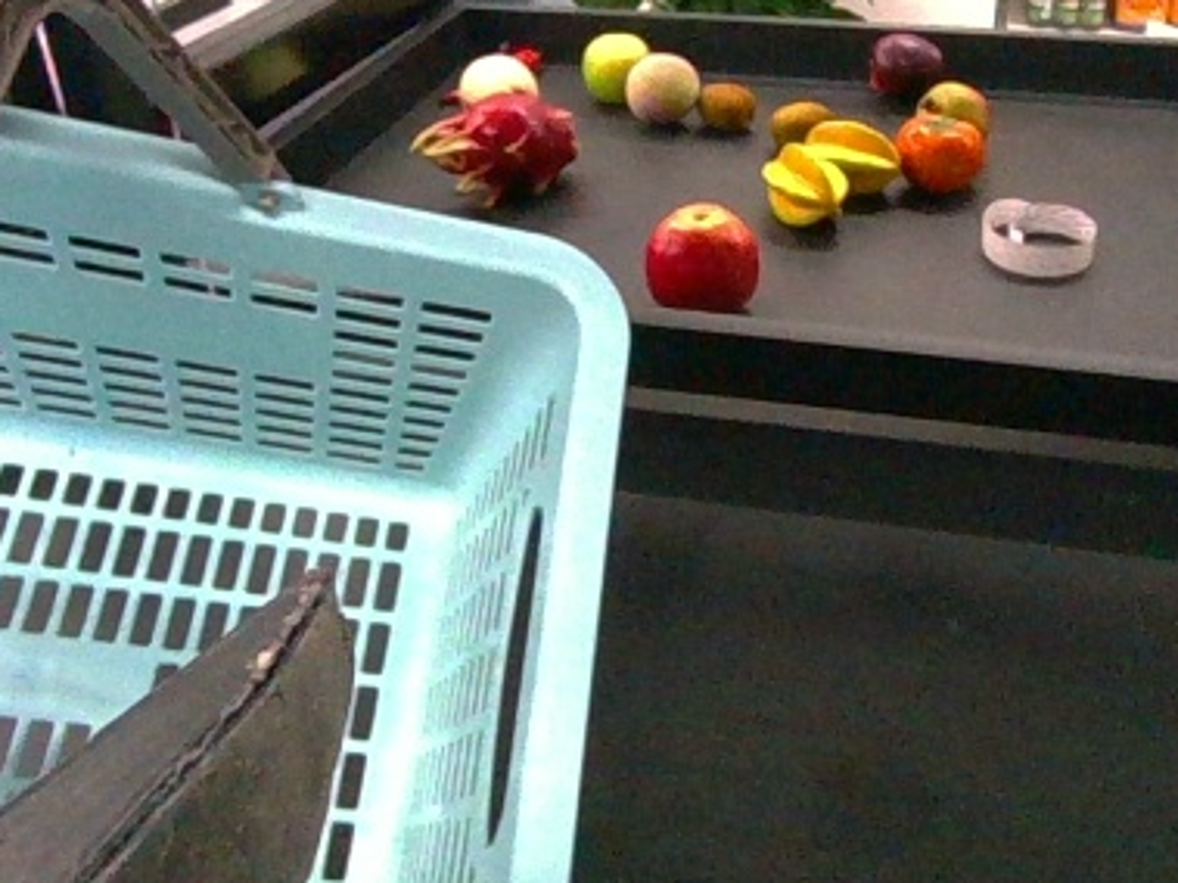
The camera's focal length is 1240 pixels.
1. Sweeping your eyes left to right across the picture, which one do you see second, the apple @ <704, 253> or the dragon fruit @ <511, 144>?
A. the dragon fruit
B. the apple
B
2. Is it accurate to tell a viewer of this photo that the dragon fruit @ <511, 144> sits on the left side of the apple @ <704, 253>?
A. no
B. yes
B
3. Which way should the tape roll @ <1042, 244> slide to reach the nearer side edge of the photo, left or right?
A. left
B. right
B
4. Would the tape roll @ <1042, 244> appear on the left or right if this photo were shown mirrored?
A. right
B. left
B
